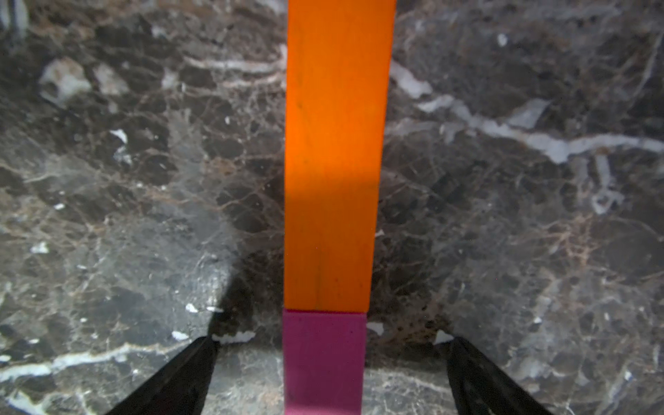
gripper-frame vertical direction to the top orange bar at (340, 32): Up.
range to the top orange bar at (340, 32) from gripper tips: 10.1 cm.
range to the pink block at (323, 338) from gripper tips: 1.8 cm.
